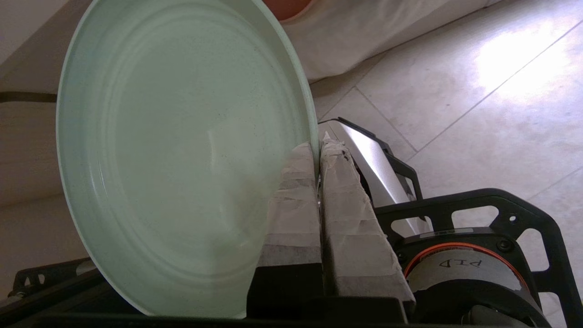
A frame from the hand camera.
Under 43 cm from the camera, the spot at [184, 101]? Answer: yes
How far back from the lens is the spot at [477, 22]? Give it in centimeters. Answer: 90.2 cm or so.
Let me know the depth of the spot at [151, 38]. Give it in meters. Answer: Maybe 0.194 m.
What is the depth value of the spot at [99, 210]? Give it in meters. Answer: Close to 0.214 m.
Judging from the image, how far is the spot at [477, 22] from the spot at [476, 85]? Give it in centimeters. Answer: roughly 19.2 cm
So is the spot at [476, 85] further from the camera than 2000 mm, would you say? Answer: no
